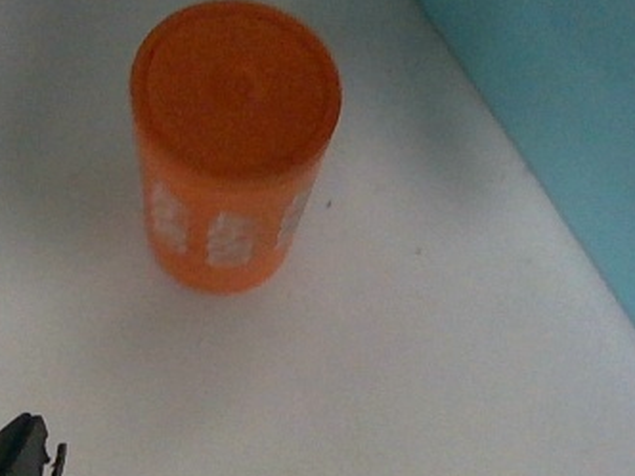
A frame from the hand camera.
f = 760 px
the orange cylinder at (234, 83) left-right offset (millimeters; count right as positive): -14
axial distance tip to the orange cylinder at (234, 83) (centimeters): 9
